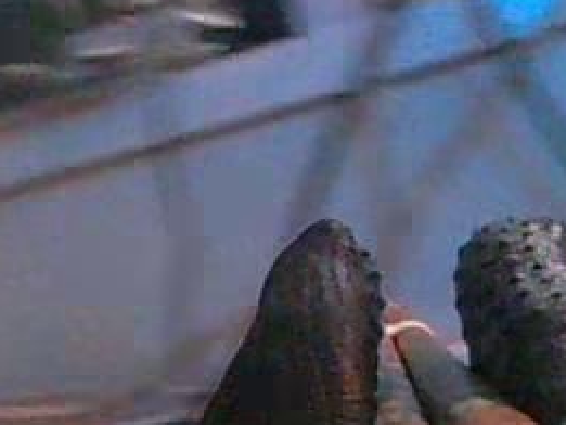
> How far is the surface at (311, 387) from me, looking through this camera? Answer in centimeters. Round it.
7 cm
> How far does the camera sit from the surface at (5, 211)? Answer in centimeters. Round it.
55 cm
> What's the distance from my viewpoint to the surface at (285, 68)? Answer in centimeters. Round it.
48 cm
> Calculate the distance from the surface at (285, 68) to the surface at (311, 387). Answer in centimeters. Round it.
43 cm
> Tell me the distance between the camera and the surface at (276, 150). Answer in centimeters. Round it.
50 cm
